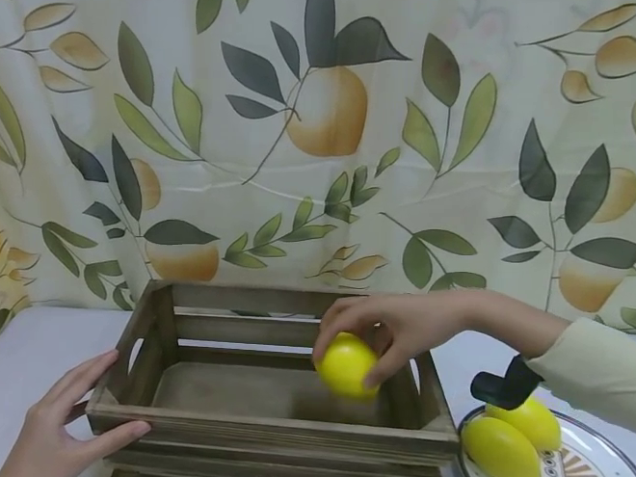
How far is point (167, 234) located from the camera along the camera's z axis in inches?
24.22

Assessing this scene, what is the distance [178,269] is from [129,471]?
0.304 meters

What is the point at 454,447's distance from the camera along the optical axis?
1.213 ft

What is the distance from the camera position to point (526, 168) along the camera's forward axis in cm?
58.3

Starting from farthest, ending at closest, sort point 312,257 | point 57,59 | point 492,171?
point 312,257 > point 492,171 > point 57,59

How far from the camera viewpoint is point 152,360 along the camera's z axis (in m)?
0.519

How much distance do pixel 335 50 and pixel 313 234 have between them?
251 mm

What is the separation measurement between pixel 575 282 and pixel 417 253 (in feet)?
0.714

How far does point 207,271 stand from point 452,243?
33.2 centimetres

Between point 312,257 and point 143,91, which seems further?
point 312,257

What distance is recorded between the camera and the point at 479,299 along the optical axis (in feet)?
1.277

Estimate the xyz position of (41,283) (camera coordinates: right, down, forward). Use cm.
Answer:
(-42.6, 7.6, 65.2)

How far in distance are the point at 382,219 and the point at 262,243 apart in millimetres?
160

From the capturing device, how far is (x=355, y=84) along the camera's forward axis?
0.537m

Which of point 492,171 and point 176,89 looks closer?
point 176,89

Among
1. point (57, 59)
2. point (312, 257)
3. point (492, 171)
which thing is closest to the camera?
point (57, 59)

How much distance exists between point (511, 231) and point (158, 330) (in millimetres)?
464

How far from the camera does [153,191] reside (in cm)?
57.1

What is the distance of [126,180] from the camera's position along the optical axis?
1.878ft

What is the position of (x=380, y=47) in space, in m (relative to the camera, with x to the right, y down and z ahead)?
(0.059, -0.210, 0.485)

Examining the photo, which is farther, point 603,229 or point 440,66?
point 603,229

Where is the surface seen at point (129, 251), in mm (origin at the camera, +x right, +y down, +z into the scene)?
(-277, 21, 647)

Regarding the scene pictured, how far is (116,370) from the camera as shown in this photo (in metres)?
0.402
